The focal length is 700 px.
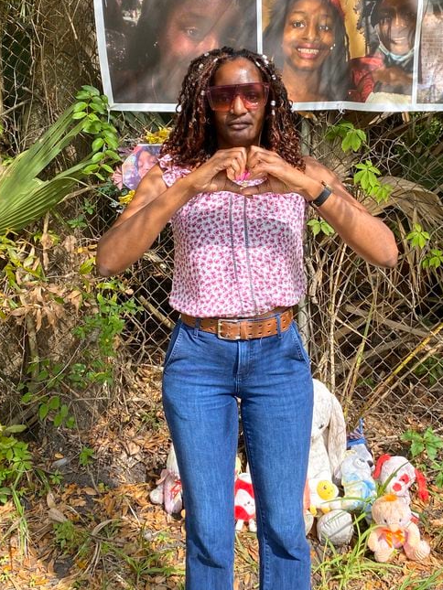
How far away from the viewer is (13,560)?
114 inches

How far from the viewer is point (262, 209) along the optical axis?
1876 mm

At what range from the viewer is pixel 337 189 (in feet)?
6.20

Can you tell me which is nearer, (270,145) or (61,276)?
(270,145)

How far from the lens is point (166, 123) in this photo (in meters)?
3.13

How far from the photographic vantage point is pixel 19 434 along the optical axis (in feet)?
11.3

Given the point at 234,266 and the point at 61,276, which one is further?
the point at 61,276

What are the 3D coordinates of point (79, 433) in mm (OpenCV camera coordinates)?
(-677, 655, 3407)

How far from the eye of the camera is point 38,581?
279cm

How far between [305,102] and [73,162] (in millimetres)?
1093

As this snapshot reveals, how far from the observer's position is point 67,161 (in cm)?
318

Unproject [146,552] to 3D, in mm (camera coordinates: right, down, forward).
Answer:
(-302, 1050, 2932)

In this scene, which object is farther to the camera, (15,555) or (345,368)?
(345,368)

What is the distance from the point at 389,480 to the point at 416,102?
158 centimetres

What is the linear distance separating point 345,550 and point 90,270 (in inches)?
62.5

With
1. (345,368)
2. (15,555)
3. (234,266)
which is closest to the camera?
(234,266)

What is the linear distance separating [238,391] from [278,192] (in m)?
0.56

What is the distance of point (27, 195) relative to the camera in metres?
2.74

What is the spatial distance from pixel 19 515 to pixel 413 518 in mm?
1651

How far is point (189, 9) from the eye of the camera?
9.20ft

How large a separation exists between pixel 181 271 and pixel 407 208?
5.00ft

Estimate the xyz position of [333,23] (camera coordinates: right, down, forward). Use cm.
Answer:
(45, -110, 274)

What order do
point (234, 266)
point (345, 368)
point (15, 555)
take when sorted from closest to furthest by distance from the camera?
1. point (234, 266)
2. point (15, 555)
3. point (345, 368)
